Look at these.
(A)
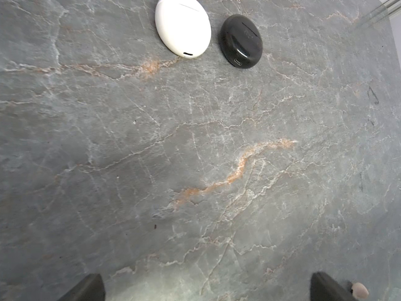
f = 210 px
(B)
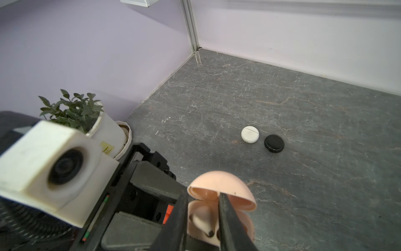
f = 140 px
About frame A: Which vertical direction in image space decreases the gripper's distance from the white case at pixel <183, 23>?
up
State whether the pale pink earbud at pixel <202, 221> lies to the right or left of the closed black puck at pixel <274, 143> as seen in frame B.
left
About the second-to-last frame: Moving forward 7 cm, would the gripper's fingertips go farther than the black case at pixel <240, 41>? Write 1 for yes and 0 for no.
0
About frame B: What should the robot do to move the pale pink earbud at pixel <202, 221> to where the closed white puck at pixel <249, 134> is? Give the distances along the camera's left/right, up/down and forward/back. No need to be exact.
right: 14 cm, up: 2 cm and forward: 32 cm
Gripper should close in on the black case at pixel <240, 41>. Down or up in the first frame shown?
up
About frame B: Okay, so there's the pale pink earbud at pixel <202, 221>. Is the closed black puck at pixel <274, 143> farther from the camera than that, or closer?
farther
